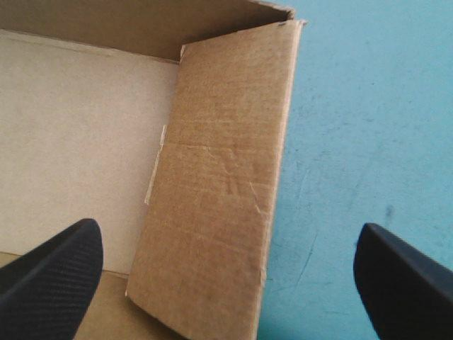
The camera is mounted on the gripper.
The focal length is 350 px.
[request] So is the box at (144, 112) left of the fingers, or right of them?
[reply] left
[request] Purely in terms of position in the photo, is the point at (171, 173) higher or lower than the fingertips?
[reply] higher
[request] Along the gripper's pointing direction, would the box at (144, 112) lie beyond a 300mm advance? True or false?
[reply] false
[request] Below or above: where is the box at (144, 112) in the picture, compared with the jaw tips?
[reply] above
